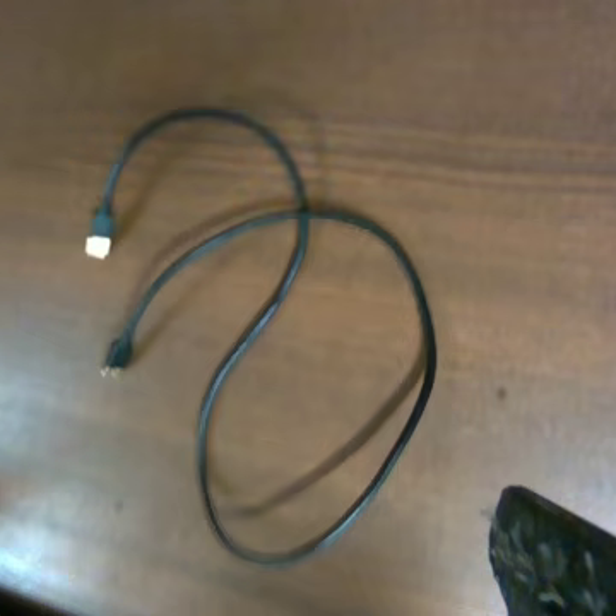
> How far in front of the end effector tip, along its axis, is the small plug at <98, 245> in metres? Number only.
0.290
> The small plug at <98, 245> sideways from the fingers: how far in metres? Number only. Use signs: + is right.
-0.090
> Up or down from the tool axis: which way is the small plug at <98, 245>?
down
